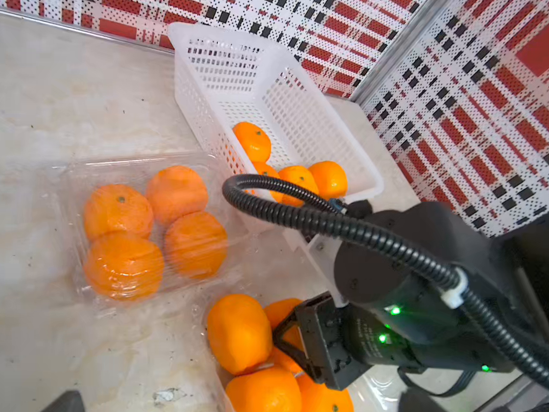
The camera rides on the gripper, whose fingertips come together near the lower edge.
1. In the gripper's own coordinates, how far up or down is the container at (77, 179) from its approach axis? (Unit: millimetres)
The TCP, moving up or down in the end effector's frame to center on the container at (77, 179), needs to go 44 mm down.
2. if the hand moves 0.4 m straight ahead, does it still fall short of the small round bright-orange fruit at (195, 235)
Nope.
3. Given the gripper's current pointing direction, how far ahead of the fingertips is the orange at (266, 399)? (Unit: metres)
Estimated 0.130 m.
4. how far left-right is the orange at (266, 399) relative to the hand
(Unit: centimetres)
About 2.3 cm to the right, I think.
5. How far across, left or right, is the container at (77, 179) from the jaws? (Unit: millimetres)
Should be 199 mm to the left.
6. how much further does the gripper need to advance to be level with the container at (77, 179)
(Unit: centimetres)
I'd say 31.5 cm.
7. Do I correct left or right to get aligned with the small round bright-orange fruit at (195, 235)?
For the small round bright-orange fruit at (195, 235), it's left.
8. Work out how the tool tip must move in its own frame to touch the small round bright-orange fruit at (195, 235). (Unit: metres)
The hand-frame displacement from the fingertips to the small round bright-orange fruit at (195, 235) is 0.050 m to the left, 0.086 m down and 0.258 m forward.
